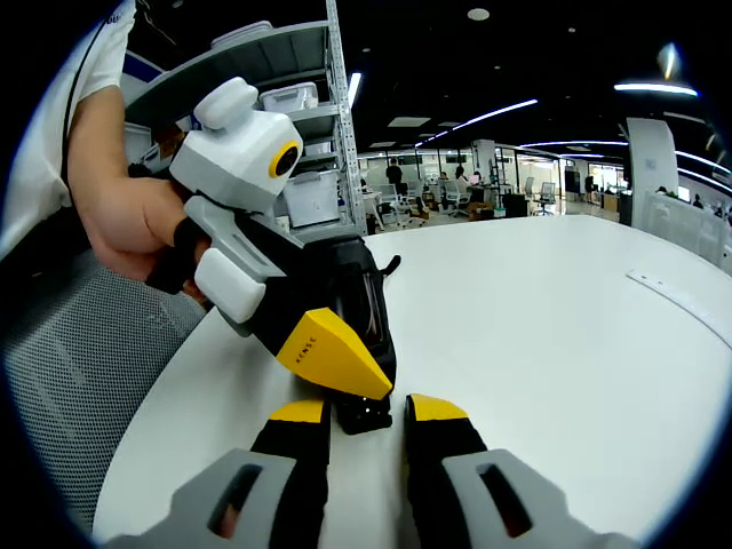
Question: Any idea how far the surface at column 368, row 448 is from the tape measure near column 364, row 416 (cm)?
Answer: Close to 1.7 centimetres.

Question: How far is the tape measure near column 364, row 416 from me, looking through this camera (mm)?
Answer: Estimated at 106 millimetres.

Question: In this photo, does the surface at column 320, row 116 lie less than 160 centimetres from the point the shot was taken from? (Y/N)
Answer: Y

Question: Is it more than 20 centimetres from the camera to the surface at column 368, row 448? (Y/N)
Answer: N

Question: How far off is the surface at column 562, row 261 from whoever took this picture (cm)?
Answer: Its depth is about 27.1 centimetres.

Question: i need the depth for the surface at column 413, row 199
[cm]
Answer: 514.3 centimetres or so.

